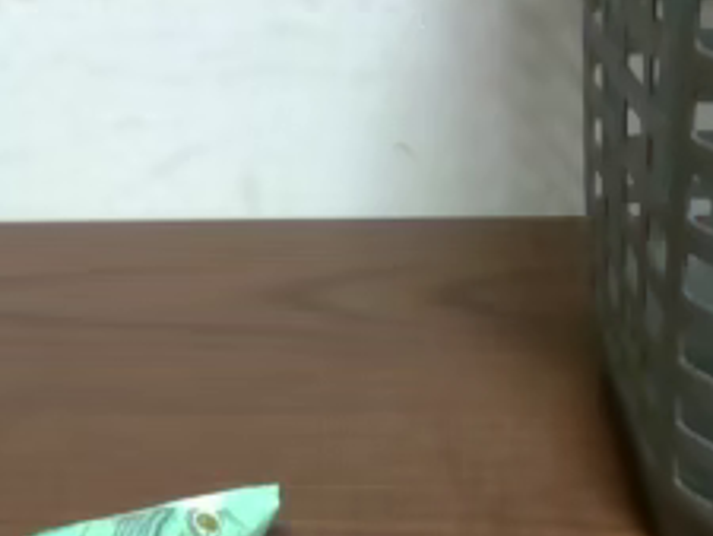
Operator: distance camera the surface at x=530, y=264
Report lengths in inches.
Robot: 22.3
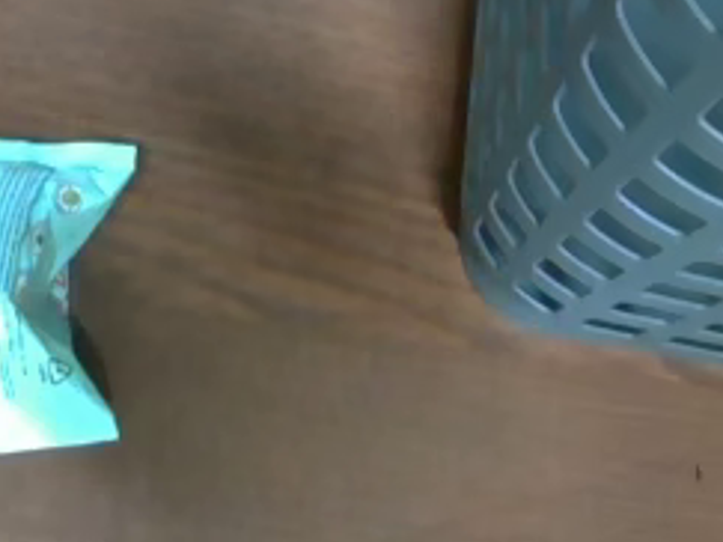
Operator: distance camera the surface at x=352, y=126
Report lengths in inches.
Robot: 16.6
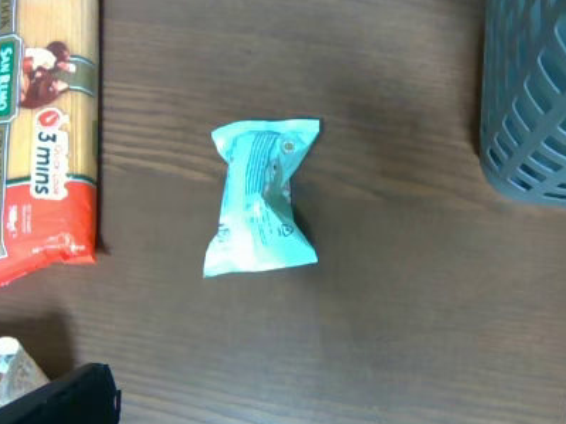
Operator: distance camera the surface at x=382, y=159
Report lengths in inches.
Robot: 14.9
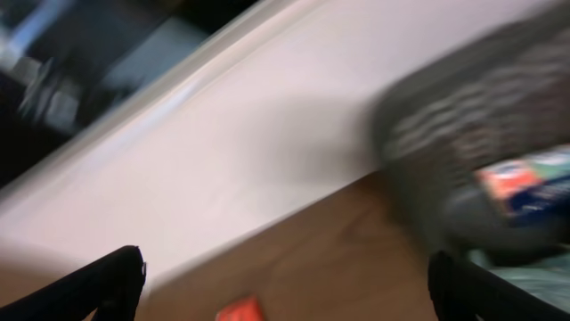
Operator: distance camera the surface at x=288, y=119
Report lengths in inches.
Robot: 17.1
